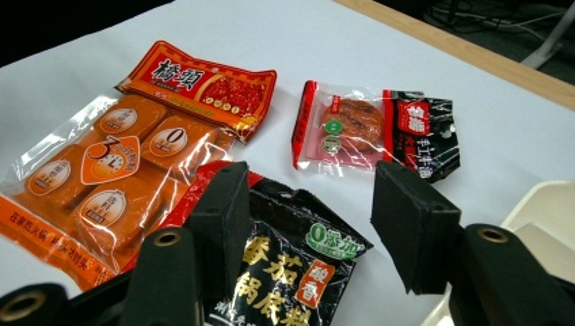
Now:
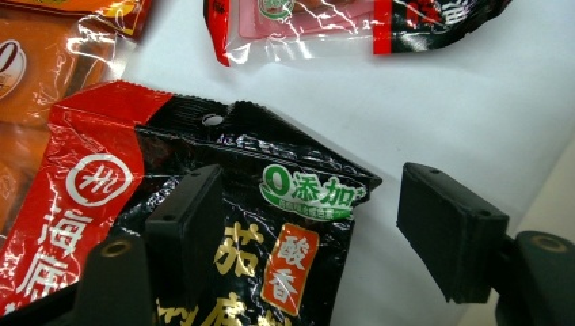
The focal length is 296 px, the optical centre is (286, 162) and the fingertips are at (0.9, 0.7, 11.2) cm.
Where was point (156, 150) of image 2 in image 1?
[253, 203]
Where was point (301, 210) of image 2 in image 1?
[327, 252]
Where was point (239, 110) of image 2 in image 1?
[301, 193]
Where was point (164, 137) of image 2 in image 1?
[260, 196]
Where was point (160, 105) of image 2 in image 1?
[257, 180]
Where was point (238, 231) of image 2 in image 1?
[286, 258]
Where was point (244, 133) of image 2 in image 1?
[304, 206]
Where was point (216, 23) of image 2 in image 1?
[295, 146]
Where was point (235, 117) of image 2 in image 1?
[298, 196]
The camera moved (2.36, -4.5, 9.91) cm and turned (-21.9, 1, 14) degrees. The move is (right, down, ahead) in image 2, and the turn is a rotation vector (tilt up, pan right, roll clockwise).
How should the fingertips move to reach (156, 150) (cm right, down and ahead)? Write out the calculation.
Match in image 1: (253, 203)
Lens distortion: small
With the camera's turn undone = (253, 203) rotated by (21.9, -1, -14) degrees = (244, 97)
Disparity in x = 244 − 156 = 88 px
Pixels from centre = 244 − 286 = -42 px
Depth = (focal length × move right − pixels from centre × move ahead) ÷ disparity = (296 × 2.36 − (-42) × 9.91) ÷ 88 = (698.56 − (-416.22)) ÷ 88 = 1114.78 ÷ 88 = 12.7 cm
Right of the camera = (x − centre x) × depth ÷ focal length = (156 − 286) × 12.7 ÷ 296 = -5.6 cm
Down from the camera = (y − centre y) × depth ÷ focal length = (150 − 162) × 12.7 ÷ 296 = -0.5 cm
Offset = (right, down, depth) − fingertips = (-5.6, -0.5, 12.7) − (0.9, 0.7, 11.2) = (-6.5, -1.2, 1.5) cm
Between the fingers? no
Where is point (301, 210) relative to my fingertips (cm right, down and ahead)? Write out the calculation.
Match in image 1: (327, 252)
Lens distortion: small
With the camera's turn undone = (327, 252) rotated by (21.9, -1, -14) degrees = (327, 126)
Disparity in y = 126 − 210 = -84 px
Pixels from centre = 126 − 162 = -36 px
Depth = (focal length × move down − pixels from centre × move ahead) ÷ disparity = (296 × (-4.5) − (-36) × 9.91) ÷ (-84) = (-1332 − (-356.76)) ÷ (-84) = -975.24 ÷ (-84) = 11.6 cm
Right of the camera = (x − centre x) × depth ÷ focal length = (301 − 286) × 11.6 ÷ 296 = 0.6 cm
Down from the camera = (y − centre y) × depth ÷ focal length = (210 − 162) × 11.6 ÷ 296 = 1.9 cm
Offset = (right, down, depth) − fingertips = (0.6, 1.9, 11.6) − (0.9, 0.7, 11.2) = (-0.3, 1.2, 0.4) cm
Between the fingers? maybe
